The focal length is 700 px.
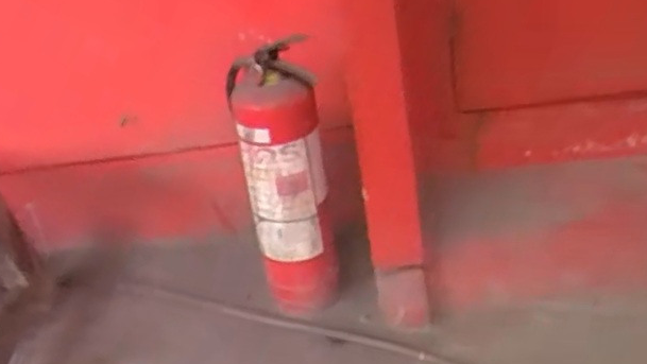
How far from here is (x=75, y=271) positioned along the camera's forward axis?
140.3cm

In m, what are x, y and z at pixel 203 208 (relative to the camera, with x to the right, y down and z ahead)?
(-0.246, 0.054, 1.429)

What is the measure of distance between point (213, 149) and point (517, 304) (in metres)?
0.628

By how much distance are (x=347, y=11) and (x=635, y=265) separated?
2.193 ft

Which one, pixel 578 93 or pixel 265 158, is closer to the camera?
pixel 265 158

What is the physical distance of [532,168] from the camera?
4.371 ft

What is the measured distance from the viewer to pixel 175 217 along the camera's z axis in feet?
4.741

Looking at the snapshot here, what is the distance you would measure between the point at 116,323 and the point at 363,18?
729 mm

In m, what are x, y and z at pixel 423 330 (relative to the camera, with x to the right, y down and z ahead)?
(0.166, 0.248, 1.188)

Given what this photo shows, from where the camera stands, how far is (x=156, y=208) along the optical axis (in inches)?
57.07

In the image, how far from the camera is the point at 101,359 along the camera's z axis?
121.7cm

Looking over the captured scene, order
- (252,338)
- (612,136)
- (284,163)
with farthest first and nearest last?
(612,136)
(252,338)
(284,163)

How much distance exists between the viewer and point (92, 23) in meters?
1.380

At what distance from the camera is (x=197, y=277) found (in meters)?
1.457

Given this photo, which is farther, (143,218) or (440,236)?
(143,218)

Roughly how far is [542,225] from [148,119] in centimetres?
77.6

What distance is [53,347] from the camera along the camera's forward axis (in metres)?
1.250

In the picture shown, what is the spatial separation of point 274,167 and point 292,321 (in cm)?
31.9

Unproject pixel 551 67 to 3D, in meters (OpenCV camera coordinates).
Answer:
(0.421, -0.212, 1.316)

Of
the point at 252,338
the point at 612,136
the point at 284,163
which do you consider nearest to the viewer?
the point at 284,163

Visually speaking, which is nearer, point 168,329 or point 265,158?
point 265,158

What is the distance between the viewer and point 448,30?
4.412ft

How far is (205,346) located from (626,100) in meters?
0.889
